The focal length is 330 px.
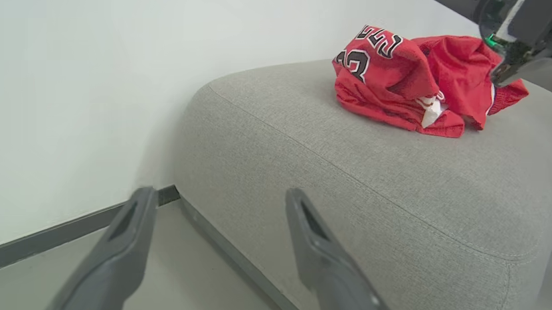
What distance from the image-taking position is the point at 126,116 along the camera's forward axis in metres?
0.553

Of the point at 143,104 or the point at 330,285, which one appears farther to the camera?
the point at 143,104

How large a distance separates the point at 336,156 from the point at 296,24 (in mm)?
448

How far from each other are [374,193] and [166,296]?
38.9 centimetres

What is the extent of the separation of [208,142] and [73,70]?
0.757 feet

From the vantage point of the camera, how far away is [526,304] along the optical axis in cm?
36.5

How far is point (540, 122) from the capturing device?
27.88 inches

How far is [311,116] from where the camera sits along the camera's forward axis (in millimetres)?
480

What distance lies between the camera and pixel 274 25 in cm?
71.0

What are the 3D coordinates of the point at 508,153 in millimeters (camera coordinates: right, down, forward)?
(327, 0, 510)

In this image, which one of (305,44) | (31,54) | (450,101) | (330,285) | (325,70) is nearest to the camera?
(330,285)

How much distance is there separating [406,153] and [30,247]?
634 millimetres

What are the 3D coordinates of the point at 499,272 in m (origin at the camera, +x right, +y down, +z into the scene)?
(0.224, 0.119, 0.347)

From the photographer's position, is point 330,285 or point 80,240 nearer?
point 330,285

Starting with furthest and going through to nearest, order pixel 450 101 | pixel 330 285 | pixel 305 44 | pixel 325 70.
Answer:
pixel 305 44
pixel 325 70
pixel 450 101
pixel 330 285

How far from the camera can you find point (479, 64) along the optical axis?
0.505 m

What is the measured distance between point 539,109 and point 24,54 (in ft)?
3.251

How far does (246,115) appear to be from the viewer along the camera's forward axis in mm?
489

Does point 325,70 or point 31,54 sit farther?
point 325,70

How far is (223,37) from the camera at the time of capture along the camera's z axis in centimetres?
62.8

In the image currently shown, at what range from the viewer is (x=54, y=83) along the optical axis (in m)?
0.433

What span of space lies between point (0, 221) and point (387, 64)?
64.9 centimetres

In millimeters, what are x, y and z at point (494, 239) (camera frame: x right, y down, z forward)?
(226, 89, 363)
